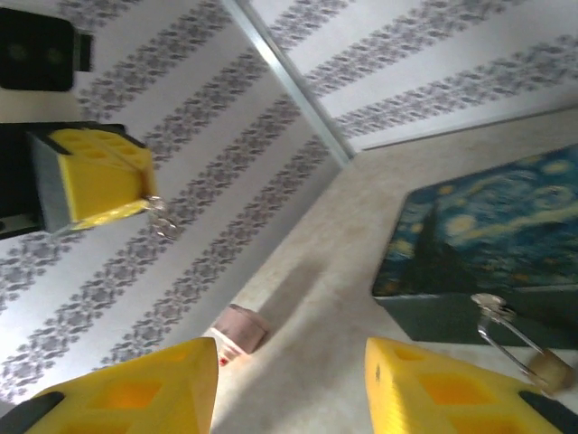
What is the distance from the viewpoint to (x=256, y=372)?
541mm

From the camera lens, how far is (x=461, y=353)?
0.358 meters

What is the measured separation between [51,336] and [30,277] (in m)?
0.121

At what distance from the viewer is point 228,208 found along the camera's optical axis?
83.7cm

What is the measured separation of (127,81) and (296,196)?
46.4 centimetres

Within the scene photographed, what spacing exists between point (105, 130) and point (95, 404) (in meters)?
0.197

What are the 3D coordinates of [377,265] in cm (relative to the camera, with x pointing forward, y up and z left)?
(54.6, -7.5, -13.3)

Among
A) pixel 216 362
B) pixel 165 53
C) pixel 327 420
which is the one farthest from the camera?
pixel 165 53

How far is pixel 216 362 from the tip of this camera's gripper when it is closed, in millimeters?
21

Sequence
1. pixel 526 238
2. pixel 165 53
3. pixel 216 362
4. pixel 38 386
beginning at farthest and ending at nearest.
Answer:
pixel 165 53, pixel 38 386, pixel 526 238, pixel 216 362

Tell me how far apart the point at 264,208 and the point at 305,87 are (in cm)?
32.7

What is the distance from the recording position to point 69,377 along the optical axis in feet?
2.230

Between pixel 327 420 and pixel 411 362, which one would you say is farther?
pixel 327 420

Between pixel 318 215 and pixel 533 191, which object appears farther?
pixel 318 215

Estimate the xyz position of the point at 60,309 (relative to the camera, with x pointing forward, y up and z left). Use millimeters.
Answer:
(670, -178, 441)

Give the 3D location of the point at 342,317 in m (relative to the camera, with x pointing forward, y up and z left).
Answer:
(0.510, -0.146, -0.075)

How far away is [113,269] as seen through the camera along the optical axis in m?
0.714

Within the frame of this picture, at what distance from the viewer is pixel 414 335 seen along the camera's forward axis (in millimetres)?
394

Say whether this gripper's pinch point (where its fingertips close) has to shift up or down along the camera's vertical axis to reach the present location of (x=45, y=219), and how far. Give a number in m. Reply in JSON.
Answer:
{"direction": "up", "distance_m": 0.034}

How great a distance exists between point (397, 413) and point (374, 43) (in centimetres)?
73.4

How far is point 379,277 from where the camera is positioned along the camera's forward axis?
390 millimetres

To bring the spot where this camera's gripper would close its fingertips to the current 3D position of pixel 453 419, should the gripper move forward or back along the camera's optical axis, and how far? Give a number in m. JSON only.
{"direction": "back", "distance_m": 0.036}

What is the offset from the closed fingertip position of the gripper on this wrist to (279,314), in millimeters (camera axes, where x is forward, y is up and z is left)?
(525, -135, 21)

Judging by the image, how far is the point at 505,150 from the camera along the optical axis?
0.549 m

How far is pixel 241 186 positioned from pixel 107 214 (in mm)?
674

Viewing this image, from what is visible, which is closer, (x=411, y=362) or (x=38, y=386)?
(x=411, y=362)

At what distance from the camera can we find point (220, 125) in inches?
32.37
